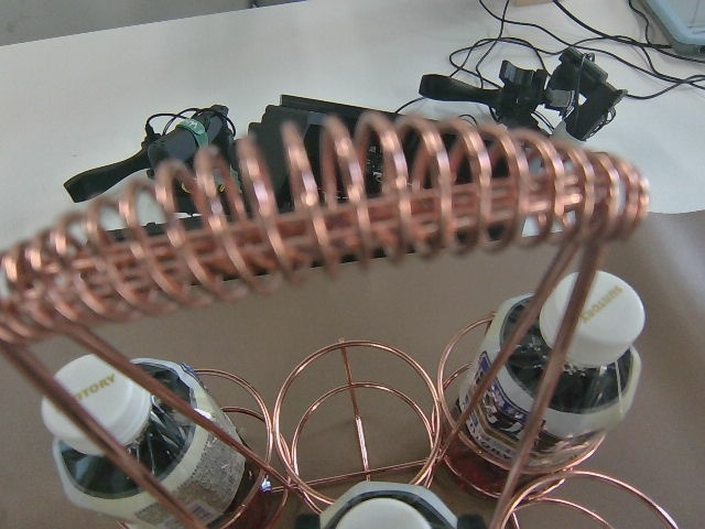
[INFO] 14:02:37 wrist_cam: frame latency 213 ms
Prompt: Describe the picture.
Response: A copper-coloured wire rack with a coiled handle holds capped bottles on a brown surface, with black devices and cables on a white surface behind it.

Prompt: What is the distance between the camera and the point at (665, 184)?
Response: 63.1 centimetres

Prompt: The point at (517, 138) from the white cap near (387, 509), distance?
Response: 10.6 centimetres

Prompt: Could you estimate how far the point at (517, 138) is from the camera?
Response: 9.2 centimetres

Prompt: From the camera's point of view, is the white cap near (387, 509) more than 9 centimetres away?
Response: Yes

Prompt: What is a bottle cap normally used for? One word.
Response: Sealing

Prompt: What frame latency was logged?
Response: The logged frame latency was 213 ms.

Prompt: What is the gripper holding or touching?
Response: It isn't clear from this view whether the gripper is holding or touching anything.

